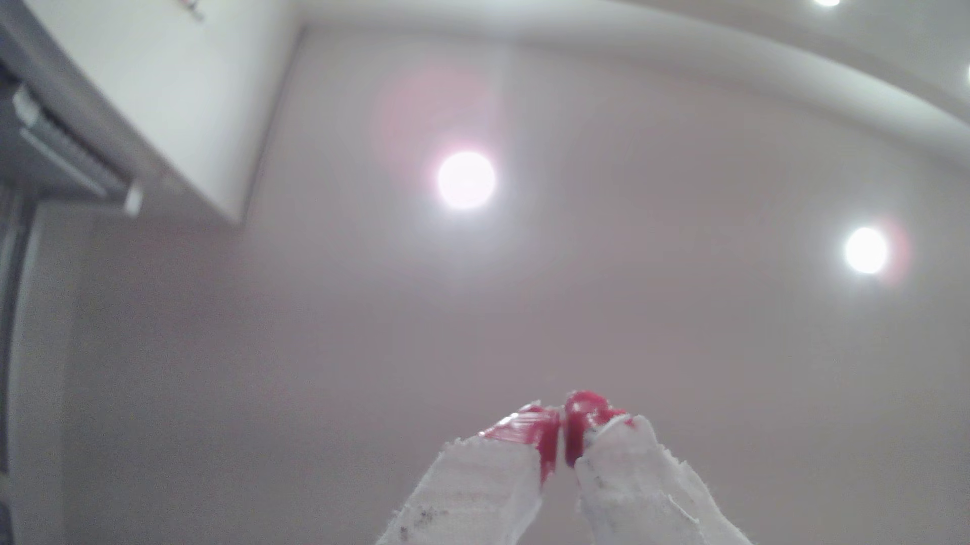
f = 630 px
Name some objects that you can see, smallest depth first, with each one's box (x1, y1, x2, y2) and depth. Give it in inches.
- round ceiling light: [438, 151, 496, 209]; 52.1 in
- round ceiling light: [844, 228, 889, 275]; 53.1 in

